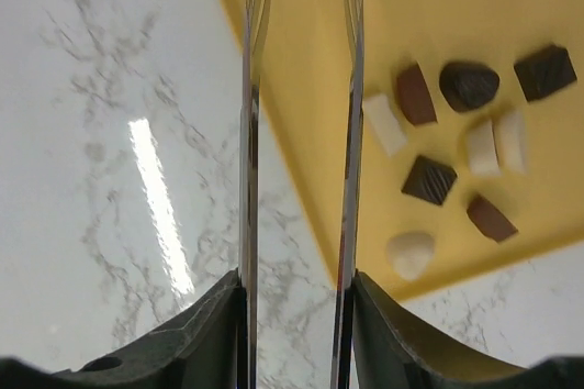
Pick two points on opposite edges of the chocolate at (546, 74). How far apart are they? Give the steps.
Actual size ≈ 2.5 cm
Edge pixels: (536, 53), (555, 91)
Size in the image = √((555 - 536)² + (91 - 53)²) = 42 px
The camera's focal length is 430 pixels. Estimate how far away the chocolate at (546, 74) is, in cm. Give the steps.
Distance from the camera = focal length × actual size / size in the image = 430 × 2.5 / 42 = 25.6 cm
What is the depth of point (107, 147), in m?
0.28
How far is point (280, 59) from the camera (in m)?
0.26
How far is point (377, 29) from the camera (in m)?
0.25
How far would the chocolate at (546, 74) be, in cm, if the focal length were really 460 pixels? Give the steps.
Distance from the camera = focal length × actual size / size in the image = 460 × 2.5 / 42 = 27.4 cm
